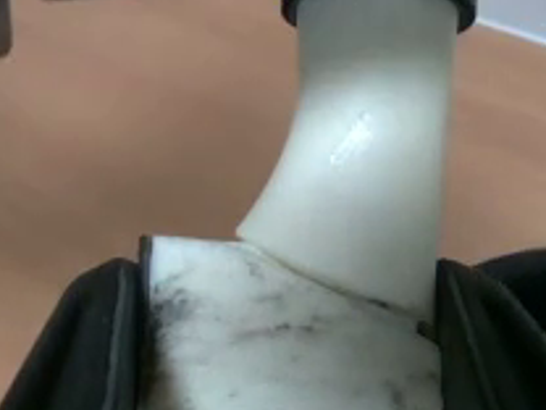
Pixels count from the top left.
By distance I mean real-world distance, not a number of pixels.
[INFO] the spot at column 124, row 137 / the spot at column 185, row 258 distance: 23.7 inches
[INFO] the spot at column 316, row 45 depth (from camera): 5.0 inches
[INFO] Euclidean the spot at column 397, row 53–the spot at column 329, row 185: 0.8 inches
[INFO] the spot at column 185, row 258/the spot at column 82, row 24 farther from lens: The spot at column 82, row 24
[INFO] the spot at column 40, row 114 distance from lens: 29.5 inches
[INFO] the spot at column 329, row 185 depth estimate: 4.9 inches
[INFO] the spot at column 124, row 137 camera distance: 28.1 inches
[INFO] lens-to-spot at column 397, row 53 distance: 5.0 inches
